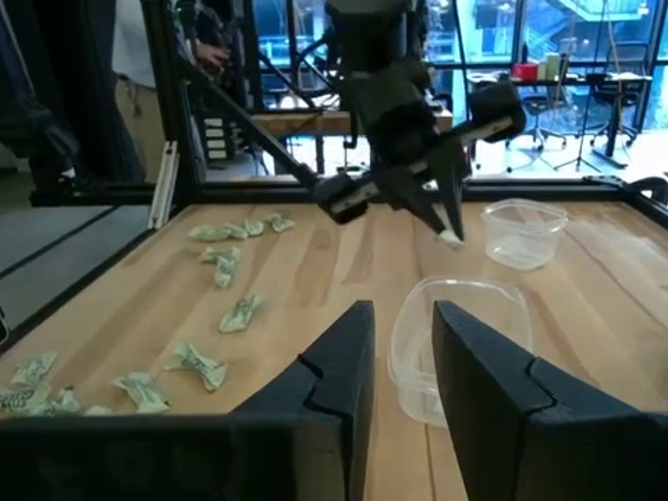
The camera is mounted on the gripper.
Prompt: Estimate the camera's range to the bin at <416, 354>. (in millimeters) Reply in plain English.
Response: It's about 372 mm away.

Prompt: Can you tell me whether the point at <116, 169> or the point at <608, 59> is closer to the camera? Reply in plain English.
Response: The point at <116, 169>, by the look of it.

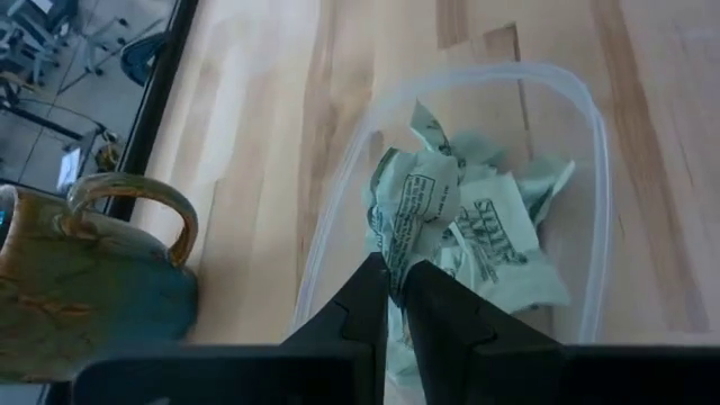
Prompt: Estimate the camera's range to the point at <667, 267>. (in millimeters) Reply in plain English.
Response: It's about 124 mm away.

Prompt: Can you tell me whether the point at <389, 250> or the bin at <594, 146> is closer to the camera? Reply in plain English.
Response: The point at <389, 250>, by the look of it.

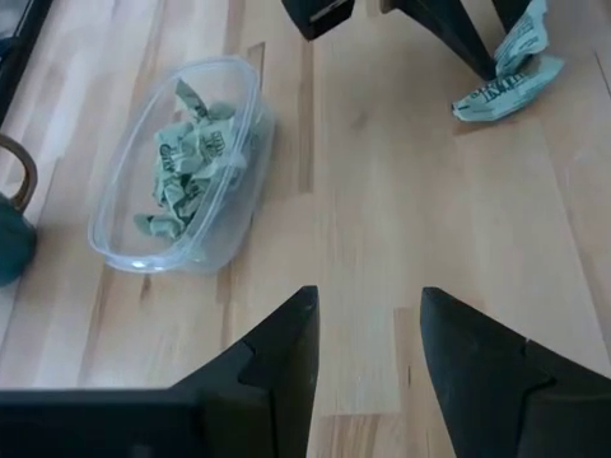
Prompt: Estimate the camera's range to the tub at <180, 167>. (in millimeters) Reply in plain English.
Response: It's about 251 mm away.

Prompt: Can you tell me whether the point at <517, 148> or the point at <145, 319> is closer to the camera? Reply in plain English.
Response: The point at <517, 148>, by the look of it.

